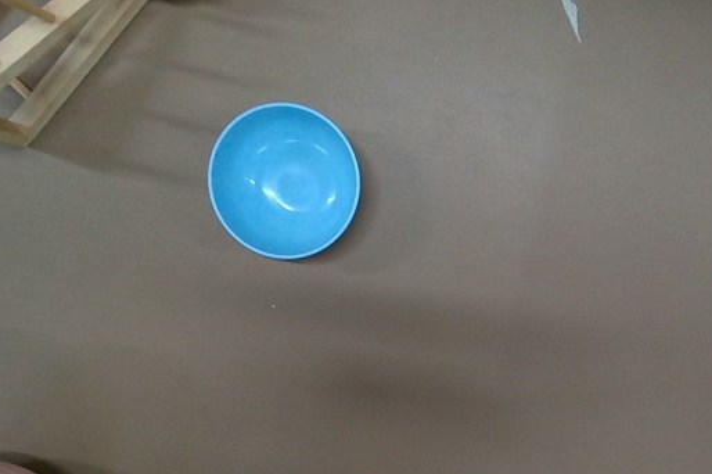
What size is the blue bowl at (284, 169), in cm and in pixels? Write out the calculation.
Real size ≈ 13.4 cm
Opposite edges: (228, 125), (338, 235)
Apparent size = √((338 − 228)² + (235 − 125)²) = 156 px
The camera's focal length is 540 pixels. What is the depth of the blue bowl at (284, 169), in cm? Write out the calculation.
Distance from the camera = focal length × real size ÷ apparent size = 540 × 13.4 ÷ 156 = 46.4 cm
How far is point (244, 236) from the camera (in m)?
0.489
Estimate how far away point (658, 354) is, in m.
0.535
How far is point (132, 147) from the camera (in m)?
0.517
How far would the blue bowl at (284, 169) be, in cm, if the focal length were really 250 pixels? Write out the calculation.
Distance from the camera = focal length × real size ÷ apparent size = 250 × 13.4 ÷ 156 = 21.5 cm
